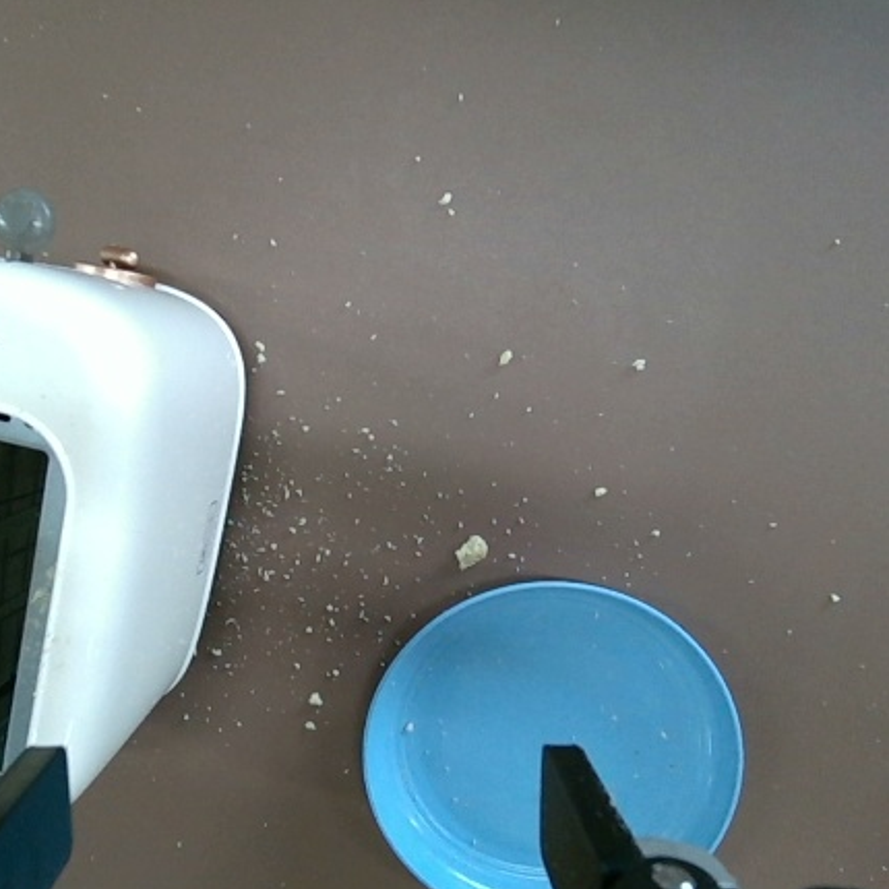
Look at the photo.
> Which way should the white toaster be pushed to move it toward the middle of the photo, right or left?
Right
> If this image were displayed normally, would the white toaster show up on the right or left half?
Left
